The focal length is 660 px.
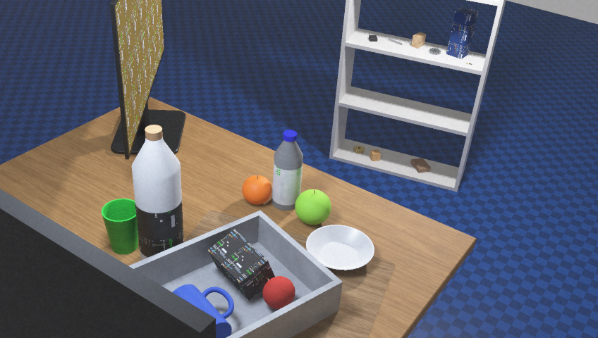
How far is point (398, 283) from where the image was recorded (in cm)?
134.5

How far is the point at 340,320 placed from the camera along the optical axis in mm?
1250

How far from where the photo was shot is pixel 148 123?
176.3cm

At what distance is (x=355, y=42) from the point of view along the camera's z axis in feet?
9.615

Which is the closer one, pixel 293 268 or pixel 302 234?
pixel 293 268

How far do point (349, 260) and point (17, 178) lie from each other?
80.2cm

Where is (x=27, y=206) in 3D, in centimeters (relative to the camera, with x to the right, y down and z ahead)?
(-27.5, 3.8, 67.5)

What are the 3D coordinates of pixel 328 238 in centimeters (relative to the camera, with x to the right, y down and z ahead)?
(6.3, 15.0, 143.2)

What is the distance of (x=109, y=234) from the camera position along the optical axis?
1335mm

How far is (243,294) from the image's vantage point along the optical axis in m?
1.278

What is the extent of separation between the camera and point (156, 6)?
1.774 m

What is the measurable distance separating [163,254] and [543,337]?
165.9cm

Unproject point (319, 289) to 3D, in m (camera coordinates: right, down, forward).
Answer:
(0.038, 0.219, 1.210)

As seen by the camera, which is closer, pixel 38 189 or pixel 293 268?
pixel 293 268

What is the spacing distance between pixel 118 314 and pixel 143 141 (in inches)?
44.30

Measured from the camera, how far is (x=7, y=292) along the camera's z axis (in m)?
0.758

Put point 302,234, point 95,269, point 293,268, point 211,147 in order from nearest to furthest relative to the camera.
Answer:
point 95,269, point 293,268, point 302,234, point 211,147

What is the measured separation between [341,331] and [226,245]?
0.901 ft

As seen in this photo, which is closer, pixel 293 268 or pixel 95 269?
pixel 95 269

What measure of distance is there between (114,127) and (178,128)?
0.172m

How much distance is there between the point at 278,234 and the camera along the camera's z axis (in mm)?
1336

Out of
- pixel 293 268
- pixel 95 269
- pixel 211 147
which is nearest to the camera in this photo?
pixel 95 269

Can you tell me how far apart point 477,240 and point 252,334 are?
1.891 m
